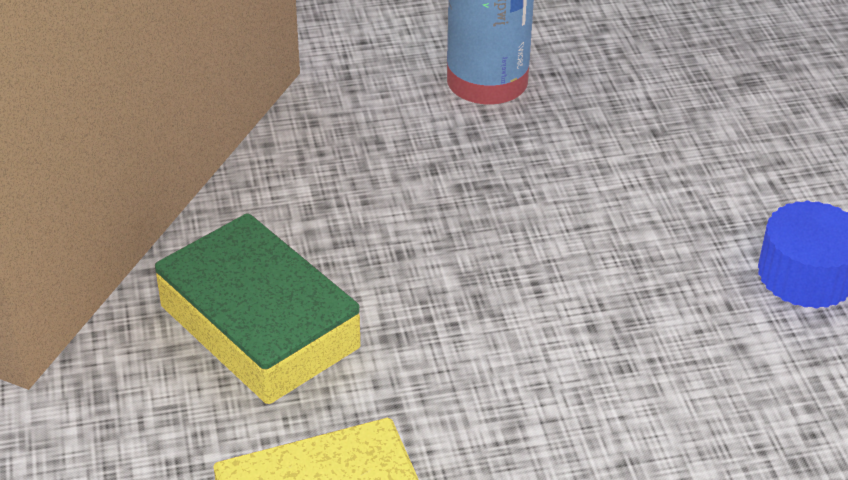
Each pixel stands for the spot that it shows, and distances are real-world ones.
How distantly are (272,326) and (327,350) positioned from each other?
0.032m

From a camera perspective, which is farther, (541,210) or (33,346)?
(541,210)

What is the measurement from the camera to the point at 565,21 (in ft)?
3.359

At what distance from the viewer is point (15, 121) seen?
0.696 meters

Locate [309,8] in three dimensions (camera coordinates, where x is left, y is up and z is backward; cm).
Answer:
(7.8, 15.8, -103.3)

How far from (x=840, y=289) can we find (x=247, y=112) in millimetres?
364

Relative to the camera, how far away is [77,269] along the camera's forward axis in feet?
2.581

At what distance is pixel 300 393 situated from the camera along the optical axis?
77.6 cm

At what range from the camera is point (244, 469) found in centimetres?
70.1

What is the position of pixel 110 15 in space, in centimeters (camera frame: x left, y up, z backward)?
(15.5, 11.1, -74.5)

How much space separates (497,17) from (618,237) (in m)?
0.156

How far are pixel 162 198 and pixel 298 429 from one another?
0.173 m

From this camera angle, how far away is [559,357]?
0.796 meters

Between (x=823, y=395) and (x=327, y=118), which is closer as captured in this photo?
(x=823, y=395)

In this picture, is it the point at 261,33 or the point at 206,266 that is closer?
the point at 206,266

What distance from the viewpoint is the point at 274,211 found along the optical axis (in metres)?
0.879

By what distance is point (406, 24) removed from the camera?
102.0cm

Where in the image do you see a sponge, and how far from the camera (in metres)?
(259, 307), 0.775 metres
